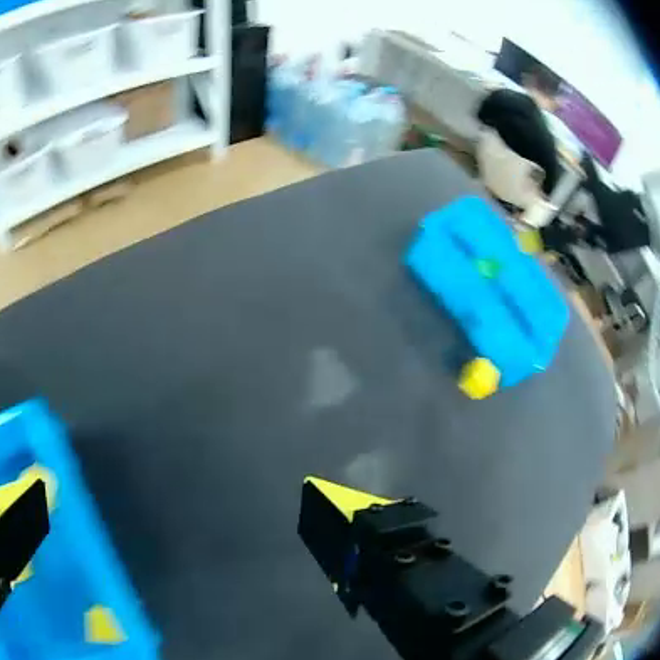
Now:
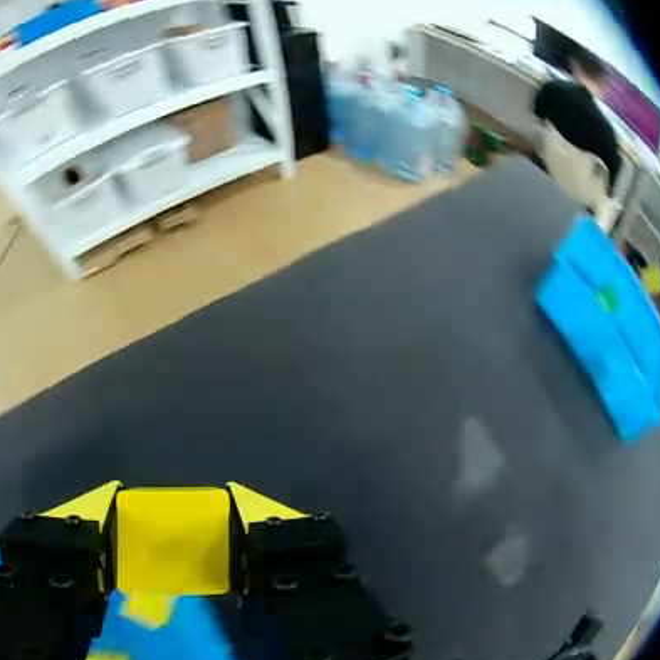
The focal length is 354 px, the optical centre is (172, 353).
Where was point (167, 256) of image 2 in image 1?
[93, 230]
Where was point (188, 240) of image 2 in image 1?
[115, 216]
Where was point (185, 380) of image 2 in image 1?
[83, 316]
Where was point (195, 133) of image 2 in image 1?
[134, 113]
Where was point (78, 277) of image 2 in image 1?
[8, 250]
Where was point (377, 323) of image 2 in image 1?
[247, 275]
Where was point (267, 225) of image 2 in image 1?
[193, 205]
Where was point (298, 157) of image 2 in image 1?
[230, 142]
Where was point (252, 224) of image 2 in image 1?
[179, 202]
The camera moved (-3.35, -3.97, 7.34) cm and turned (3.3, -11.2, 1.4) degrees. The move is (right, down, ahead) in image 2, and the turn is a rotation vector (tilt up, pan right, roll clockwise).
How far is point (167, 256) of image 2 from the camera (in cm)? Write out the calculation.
Same point in image 1: (93, 230)
Lens distortion: too large to triangulate
Depth: about 141.9 cm
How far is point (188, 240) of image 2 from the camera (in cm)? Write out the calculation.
Same point in image 1: (115, 216)
Lens distortion: too large to triangulate
Depth: about 143.0 cm
